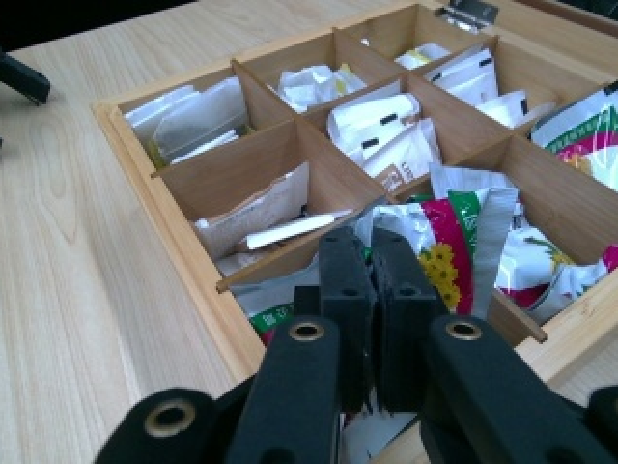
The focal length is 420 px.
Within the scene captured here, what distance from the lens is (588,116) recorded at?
0.193 metres

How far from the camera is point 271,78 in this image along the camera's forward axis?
25.7 cm

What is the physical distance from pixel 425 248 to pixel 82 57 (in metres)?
0.450

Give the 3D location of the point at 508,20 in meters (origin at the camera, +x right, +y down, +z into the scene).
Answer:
(0.120, -0.127, 0.246)

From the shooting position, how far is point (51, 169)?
312 mm

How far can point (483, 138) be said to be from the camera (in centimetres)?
19.4

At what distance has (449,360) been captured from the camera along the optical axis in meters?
0.063

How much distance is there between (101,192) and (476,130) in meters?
0.241

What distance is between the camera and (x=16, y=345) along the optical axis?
21.7 cm

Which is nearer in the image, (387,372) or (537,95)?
(387,372)

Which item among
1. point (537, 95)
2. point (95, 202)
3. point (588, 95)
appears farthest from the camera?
point (95, 202)

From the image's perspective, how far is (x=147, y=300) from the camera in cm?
22.9

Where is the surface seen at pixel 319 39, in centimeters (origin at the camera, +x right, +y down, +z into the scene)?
(0.7, -11.9, 26.0)

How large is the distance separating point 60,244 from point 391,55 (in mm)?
251

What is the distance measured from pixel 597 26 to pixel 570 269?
149 millimetres

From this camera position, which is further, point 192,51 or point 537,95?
point 192,51

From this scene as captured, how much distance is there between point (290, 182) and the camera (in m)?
0.202
